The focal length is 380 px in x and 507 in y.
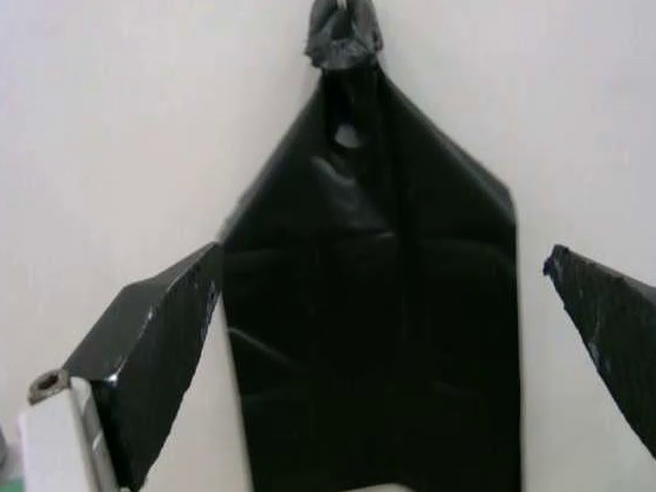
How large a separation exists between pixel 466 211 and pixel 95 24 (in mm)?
430

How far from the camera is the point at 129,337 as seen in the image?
0.080 metres

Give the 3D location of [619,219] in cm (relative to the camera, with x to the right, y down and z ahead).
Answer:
(27.0, -1.8, 34.1)

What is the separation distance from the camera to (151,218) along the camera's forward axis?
18.39 inches

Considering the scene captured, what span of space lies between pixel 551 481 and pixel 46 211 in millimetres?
653

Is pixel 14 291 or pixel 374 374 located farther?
pixel 14 291

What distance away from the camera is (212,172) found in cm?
43.7

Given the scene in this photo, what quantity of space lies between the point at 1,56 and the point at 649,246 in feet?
2.376

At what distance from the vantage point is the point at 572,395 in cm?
38.0

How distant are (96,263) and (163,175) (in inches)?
5.47

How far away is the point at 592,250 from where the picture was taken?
1.151 ft

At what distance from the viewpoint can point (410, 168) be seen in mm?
351

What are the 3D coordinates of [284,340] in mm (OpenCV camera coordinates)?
(-46, 75, 410)

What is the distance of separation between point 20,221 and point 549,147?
2.080 feet

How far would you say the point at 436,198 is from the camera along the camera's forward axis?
34.1 cm

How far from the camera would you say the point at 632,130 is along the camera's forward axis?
325 millimetres

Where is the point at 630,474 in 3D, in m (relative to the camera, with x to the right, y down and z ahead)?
(0.315, 0.178, 0.381)

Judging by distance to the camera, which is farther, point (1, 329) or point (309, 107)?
point (1, 329)

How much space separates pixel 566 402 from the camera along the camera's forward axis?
38.3 cm

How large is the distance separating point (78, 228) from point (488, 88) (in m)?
0.496
